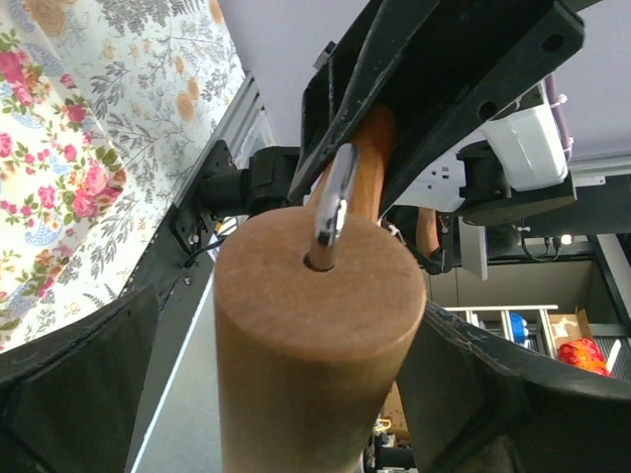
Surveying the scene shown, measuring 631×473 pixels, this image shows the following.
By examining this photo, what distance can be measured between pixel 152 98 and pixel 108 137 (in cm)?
11.3

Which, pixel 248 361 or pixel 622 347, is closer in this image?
pixel 248 361

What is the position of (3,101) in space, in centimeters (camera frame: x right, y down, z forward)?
(-24.0, -10.4, 31.4)

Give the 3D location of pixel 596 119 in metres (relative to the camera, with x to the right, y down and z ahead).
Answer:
(0.486, -0.203, 0.793)

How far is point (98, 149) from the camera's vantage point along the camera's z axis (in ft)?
1.324

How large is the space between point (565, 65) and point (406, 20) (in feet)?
2.259

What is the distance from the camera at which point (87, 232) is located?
36.9 centimetres

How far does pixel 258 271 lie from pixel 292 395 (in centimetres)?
2.4

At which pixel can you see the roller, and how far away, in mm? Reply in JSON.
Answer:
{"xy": [314, 329], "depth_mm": 74}

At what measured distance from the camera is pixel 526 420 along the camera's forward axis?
0.064 meters

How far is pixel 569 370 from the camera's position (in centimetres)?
8.2

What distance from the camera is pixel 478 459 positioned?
78 millimetres

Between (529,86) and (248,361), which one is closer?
(248,361)

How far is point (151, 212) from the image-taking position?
485 mm

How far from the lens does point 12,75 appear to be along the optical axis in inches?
12.69

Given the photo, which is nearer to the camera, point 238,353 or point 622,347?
point 238,353

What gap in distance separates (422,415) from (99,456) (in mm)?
75

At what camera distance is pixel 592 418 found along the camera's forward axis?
5.2cm
